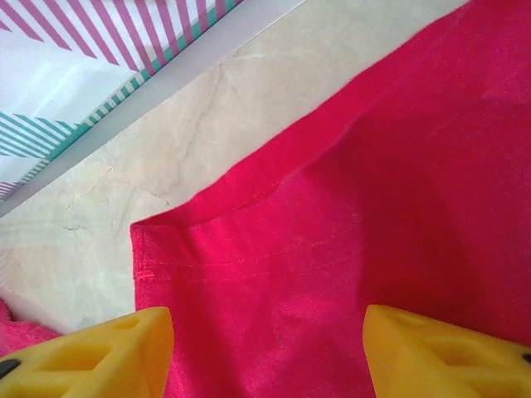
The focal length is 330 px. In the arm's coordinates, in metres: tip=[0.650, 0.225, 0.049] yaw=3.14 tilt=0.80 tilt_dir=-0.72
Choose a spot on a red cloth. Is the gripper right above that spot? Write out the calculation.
Red cloth: pixel (390, 199)
Going straight down, the gripper lands at: (306, 305)
Gap right in the picture ≈ 0.029 m
Gap up in the picture ≈ 0.034 m
Picture right, in the arm's axes = (cos(yaw), sin(yaw)) = (cos(3.14), sin(3.14)) = (-1.000, 0.002)
Picture up, in the arm's axes = (-sin(yaw), cos(yaw)) = (-0.002, -1.000)
Move = gap right × picture right + gap up × picture up = 0.029 × (-1.000, 0.002) + 0.034 × (-0.002, -1.000) = (-0.029, -0.034) m
Target = tip + move = (0.650, 0.225) + (-0.029, -0.034) = (0.621, 0.191) m
Length of the move = √((-0.029)² + (-0.034)²) = 0.045 m
Lined up (within 0.02 m)? 0.045 ≥ 0.02, so no
